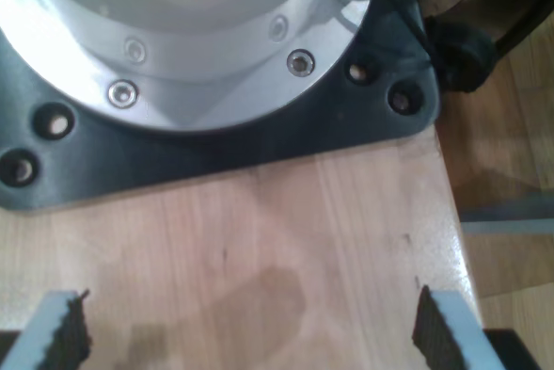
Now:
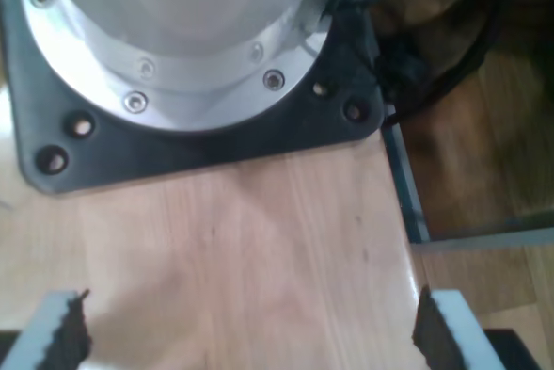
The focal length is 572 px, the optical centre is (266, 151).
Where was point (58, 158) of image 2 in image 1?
[27, 165]
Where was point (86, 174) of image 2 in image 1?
[62, 185]
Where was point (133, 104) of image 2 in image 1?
[119, 96]
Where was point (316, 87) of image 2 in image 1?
[353, 70]
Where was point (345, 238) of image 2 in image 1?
[390, 261]
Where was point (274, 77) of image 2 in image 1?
[301, 59]
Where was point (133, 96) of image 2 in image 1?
[119, 86]
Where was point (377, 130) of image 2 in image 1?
[431, 124]
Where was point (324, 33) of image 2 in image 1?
[365, 1]
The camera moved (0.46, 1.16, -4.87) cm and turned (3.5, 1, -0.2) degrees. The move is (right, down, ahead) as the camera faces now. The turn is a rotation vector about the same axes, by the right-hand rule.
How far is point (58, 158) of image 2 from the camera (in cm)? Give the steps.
Same point in image 1: (27, 165)
Lens distortion: small
With the camera's turn undone = (27, 165) rotated by (-3.5, -1, 0.2) degrees = (14, 199)
Disparity in x = 14 - 58 = -44 px
Pixels from centre = 14 - 266 = -252 px
Depth = (focal length * move right - pixels from centre * move ahead) / disparity = (572 * 0.46 - (-252) * (-4.87)) / (-44) = (263.12 - 1227.24) / (-44) = -964.12 / (-44) = 21.9 cm
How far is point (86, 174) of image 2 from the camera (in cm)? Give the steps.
Same point in image 1: (62, 185)
Lens distortion: small
With the camera's turn undone = (62, 185) rotated by (-3.5, -1, 0.2) degrees = (49, 220)
Disparity in y = 220 - 174 = 46 px
Pixels from centre = 220 - 151 = 69 px
Depth = (focal length * move down - pixels from centre * move ahead) / disparity = (572 * 1.16 - 69 * (-4.87)) / 46 = (663.52 - (-336.03)) / 46 = 999.55 / 46 = 21.7 cm
